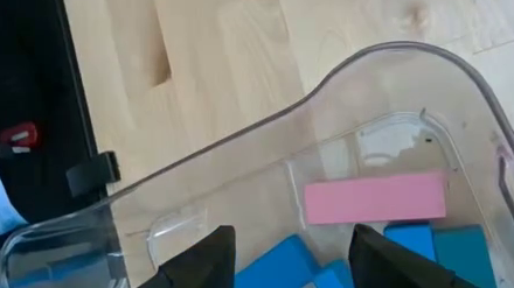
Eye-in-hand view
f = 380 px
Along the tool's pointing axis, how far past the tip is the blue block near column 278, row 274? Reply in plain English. The blue block near column 278, row 274 is 10 cm ahead.
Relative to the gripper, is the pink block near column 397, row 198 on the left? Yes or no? No
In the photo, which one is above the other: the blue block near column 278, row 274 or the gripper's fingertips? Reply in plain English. The gripper's fingertips appear above the blue block near column 278, row 274 in the photo.
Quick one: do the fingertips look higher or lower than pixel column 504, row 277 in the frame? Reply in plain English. In the frame, the fingertips appear higher than pixel column 504, row 277.
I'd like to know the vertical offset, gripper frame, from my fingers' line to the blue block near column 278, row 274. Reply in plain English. 9 cm down relative to the gripper axis.
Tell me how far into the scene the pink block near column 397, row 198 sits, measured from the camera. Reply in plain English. I'd estimate 20 cm.
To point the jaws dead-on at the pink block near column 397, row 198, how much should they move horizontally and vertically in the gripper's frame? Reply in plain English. You'd move 6 cm right and 3 cm down.
